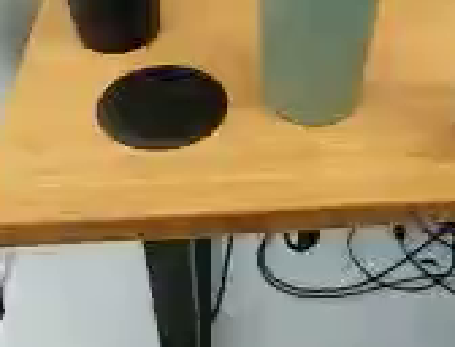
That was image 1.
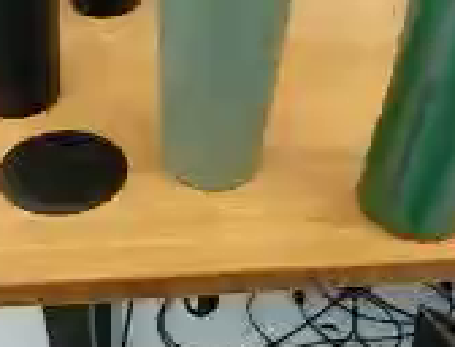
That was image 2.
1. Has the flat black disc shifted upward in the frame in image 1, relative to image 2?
Yes
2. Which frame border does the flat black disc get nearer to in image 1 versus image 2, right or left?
Right
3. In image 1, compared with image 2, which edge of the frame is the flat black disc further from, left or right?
Left
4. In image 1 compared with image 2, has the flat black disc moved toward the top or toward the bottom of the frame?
Toward the top
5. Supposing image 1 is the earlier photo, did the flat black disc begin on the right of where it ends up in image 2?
Yes
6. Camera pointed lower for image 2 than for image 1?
No
